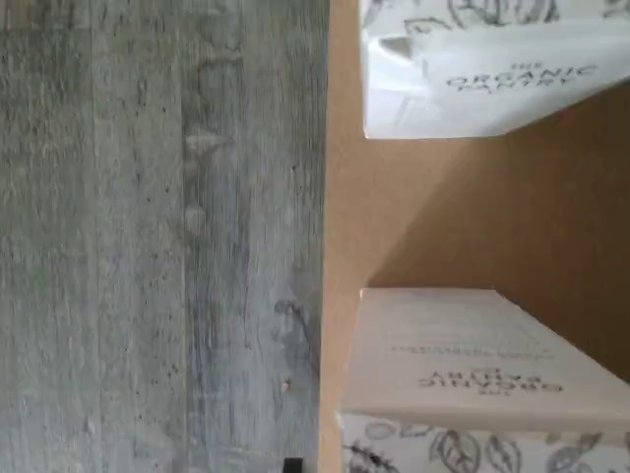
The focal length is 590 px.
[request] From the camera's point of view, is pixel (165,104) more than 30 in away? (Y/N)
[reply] N
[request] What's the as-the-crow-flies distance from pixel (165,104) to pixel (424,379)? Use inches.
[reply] approx. 11.2 in
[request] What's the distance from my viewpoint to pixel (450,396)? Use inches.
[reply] approx. 4.8 in
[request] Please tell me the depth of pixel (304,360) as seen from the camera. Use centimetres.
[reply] approx. 37.4 cm
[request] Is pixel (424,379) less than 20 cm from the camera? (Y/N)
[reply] Y
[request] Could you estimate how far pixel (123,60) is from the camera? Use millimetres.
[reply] approx. 362 mm
